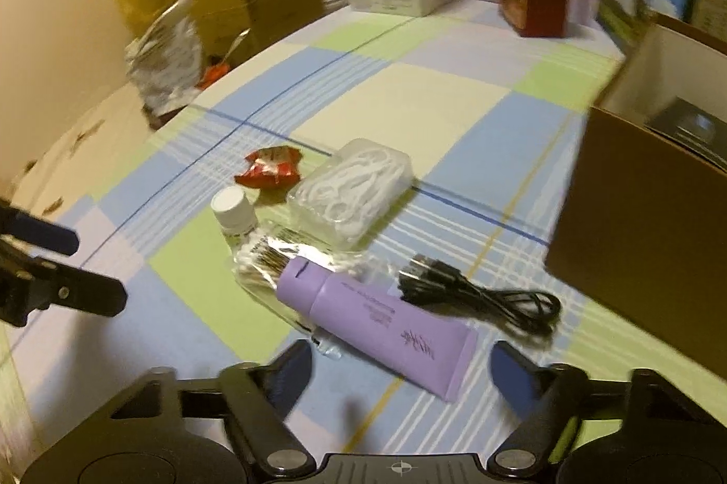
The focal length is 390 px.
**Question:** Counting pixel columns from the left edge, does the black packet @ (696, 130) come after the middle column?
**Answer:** Yes.

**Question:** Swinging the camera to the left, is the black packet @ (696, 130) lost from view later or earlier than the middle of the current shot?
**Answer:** Earlier.

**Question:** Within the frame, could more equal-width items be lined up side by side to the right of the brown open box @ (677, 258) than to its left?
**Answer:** No.

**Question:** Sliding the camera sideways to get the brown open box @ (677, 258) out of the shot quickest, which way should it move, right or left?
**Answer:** Left.

